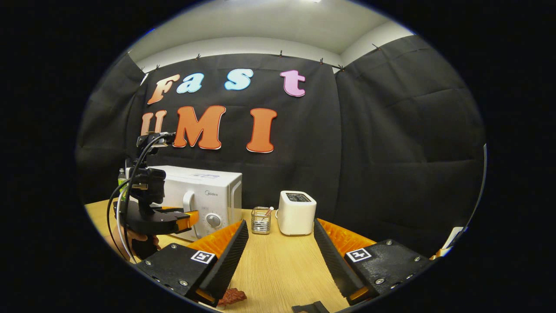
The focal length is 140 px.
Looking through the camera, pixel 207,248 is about 8 centimetres away.
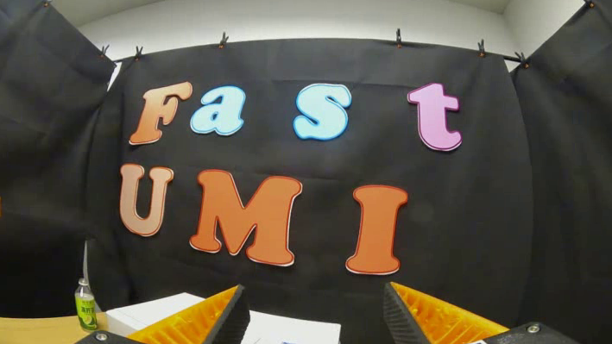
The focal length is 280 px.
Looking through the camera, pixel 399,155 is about 81 centimetres away.
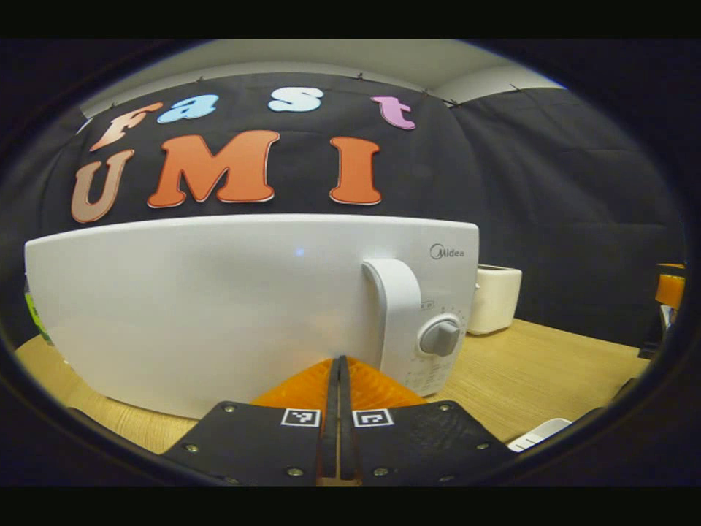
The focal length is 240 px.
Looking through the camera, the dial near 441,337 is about 16 centimetres away.
